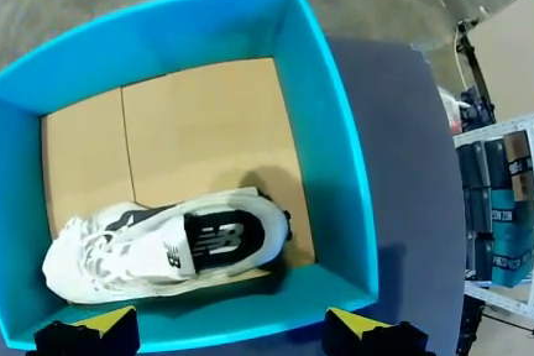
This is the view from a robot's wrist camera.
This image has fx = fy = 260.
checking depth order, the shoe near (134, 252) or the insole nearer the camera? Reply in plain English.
The shoe sits closer.

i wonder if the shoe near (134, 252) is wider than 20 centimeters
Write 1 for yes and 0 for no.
0

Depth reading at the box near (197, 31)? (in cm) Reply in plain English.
Approximately 22.8 centimeters.

